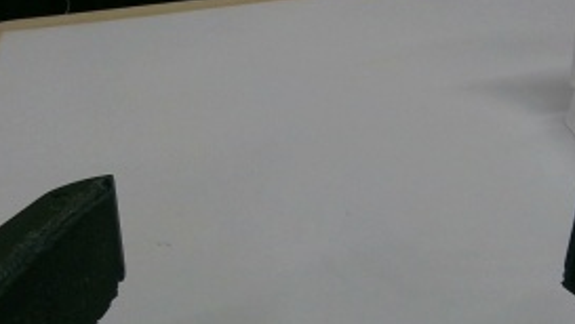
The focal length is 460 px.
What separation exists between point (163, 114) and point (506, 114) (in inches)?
8.19

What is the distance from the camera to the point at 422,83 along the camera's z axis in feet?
0.997

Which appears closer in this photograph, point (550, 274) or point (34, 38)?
point (550, 274)

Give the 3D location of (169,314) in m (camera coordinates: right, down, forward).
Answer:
(-0.043, 0.056, 0.169)

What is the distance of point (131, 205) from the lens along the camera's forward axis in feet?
0.717

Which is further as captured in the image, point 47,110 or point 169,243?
point 47,110

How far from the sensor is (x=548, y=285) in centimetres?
17.2

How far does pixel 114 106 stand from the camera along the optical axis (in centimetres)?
29.2

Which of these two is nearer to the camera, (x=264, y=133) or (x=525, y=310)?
(x=525, y=310)

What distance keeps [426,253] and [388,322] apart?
0.126 ft

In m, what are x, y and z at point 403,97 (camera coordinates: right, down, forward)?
(0.074, -0.041, 0.290)

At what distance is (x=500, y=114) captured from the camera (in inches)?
10.60

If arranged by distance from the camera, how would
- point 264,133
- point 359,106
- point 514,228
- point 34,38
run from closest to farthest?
point 514,228
point 264,133
point 359,106
point 34,38

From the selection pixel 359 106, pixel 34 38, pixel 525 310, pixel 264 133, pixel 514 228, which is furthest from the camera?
pixel 34 38

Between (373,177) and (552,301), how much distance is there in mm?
94

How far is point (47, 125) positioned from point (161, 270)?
147 mm

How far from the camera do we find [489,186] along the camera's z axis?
0.219 meters

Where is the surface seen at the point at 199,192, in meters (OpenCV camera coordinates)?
(-0.043, 0.015, 0.224)

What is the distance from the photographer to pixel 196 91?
0.995 ft

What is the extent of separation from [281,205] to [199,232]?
3.9 cm

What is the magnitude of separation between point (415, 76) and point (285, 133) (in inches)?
4.39

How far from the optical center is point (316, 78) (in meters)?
0.312

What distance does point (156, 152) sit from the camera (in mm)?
252
